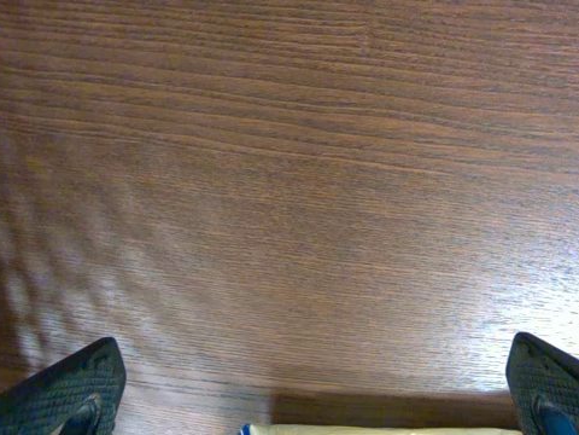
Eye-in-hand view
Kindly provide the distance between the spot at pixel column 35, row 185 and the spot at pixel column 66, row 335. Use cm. 10.0
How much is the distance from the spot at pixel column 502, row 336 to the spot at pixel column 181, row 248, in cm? 18.4
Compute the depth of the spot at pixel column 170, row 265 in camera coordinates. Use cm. 22.8
